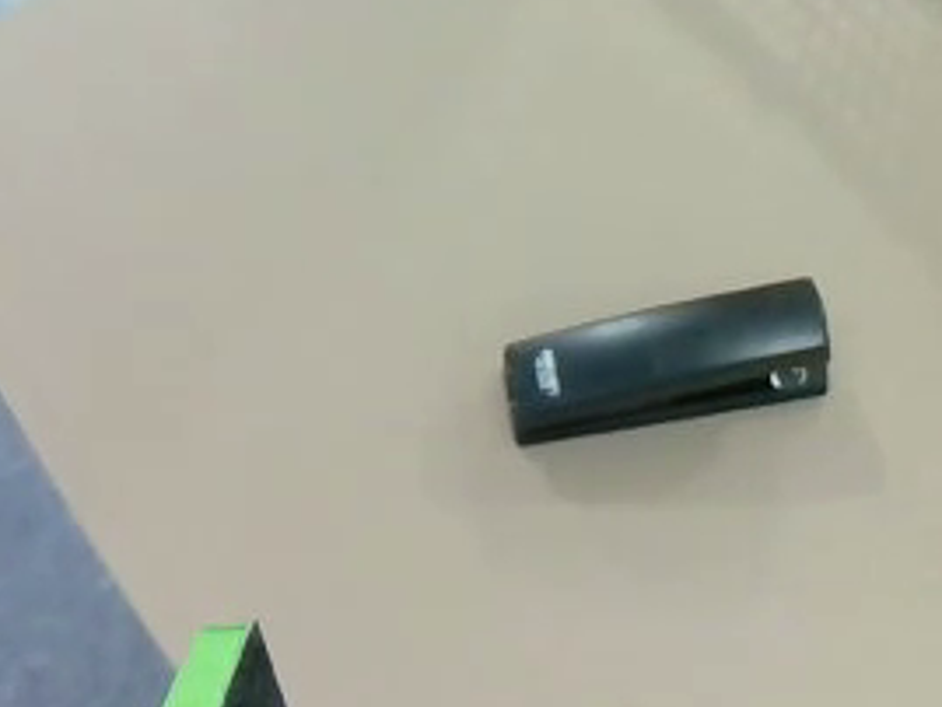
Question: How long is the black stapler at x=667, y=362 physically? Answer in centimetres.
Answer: 11.4

